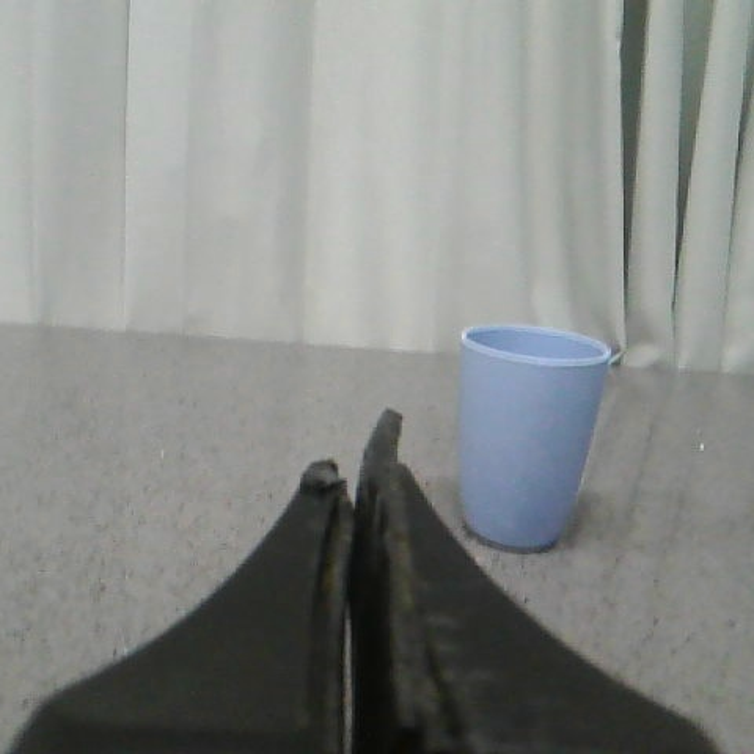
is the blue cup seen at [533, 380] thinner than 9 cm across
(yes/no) Yes.
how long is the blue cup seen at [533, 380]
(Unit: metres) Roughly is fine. 0.13 m.
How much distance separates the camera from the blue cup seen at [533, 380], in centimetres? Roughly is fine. 38 cm.
